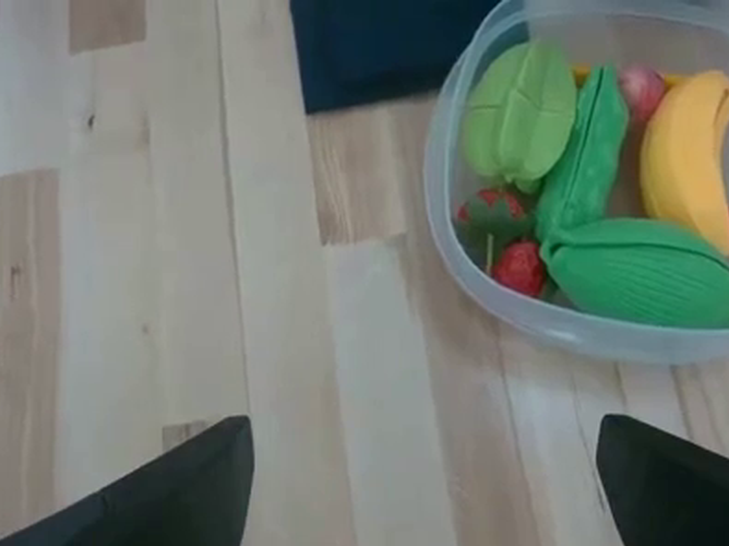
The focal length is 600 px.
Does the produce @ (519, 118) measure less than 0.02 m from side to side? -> No
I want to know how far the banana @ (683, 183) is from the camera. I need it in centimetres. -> Approximately 26.7 cm
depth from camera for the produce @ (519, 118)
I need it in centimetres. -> Approximately 26.8 cm
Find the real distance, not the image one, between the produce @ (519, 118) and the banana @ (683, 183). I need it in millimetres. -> Approximately 79 mm
